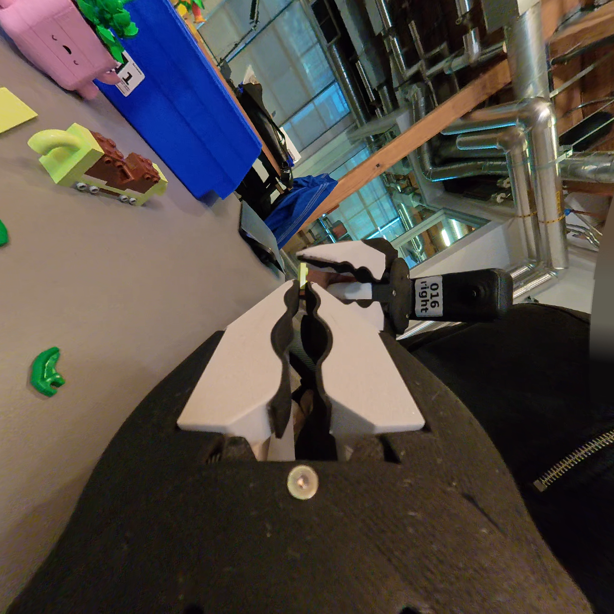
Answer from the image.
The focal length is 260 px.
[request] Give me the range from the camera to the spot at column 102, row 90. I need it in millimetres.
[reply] 262
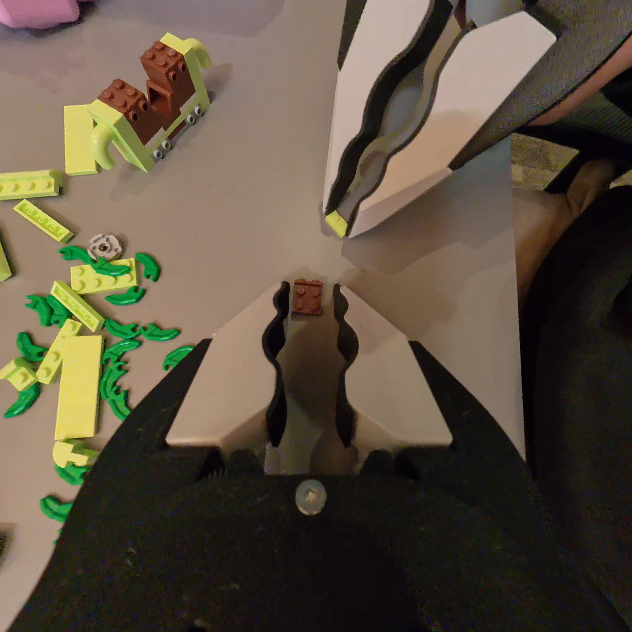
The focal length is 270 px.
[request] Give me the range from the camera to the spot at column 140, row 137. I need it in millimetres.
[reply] 145
